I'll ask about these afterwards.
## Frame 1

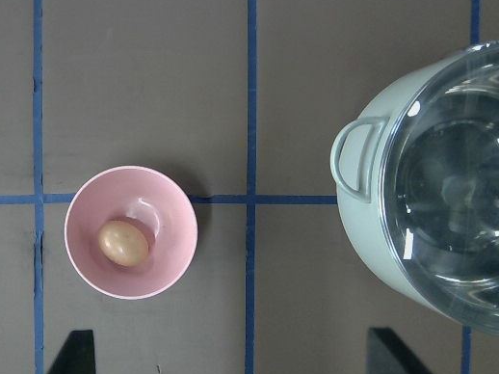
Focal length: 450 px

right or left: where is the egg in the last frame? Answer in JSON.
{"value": "left"}
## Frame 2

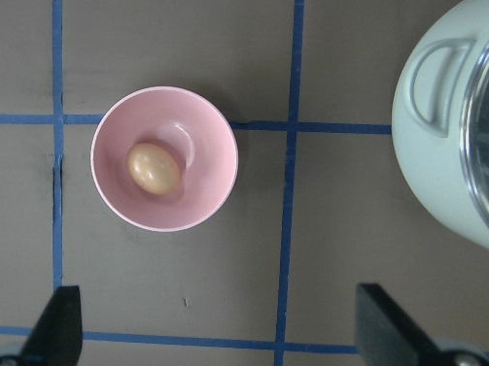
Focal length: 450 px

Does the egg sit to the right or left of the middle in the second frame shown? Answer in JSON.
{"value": "left"}
